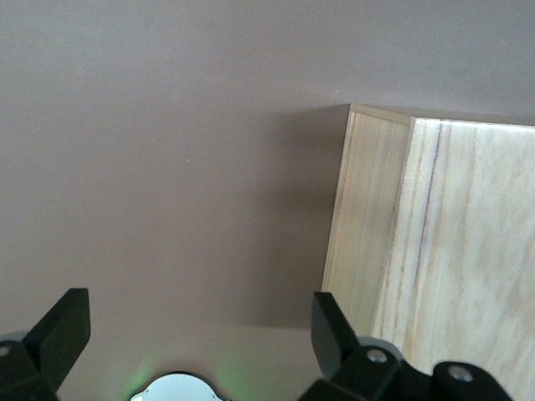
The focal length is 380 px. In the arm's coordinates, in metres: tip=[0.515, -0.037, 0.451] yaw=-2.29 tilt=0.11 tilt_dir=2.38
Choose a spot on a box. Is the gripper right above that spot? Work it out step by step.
Box: at (437, 236)
Going straight down, the gripper lands at: (220, 152)
Gap right in the picture ≈ 0.246 m
Gap up in the picture ≈ -0.065 m
Picture right, in the arm's axes = (cos(yaw), sin(yaw)) = (cos(-2.29), sin(-2.29)) = (-0.659, -0.752)
Picture up, in the arm's axes = (-sin(yaw), cos(yaw)) = (0.752, -0.659)
Move = gap right × picture right + gap up × picture up = 0.246 × (-0.659, -0.752) + (-0.065) × (0.752, -0.659) = (-0.211, -0.142) m
New position = tip + move = (0.515, -0.037) + (-0.211, -0.142) = (0.304, -0.179) m
Length of the move = √((-0.211)² + (-0.142)²) = 0.254 m
Lined up (within 0.02 m)? 0.254 ≥ 0.02, so no
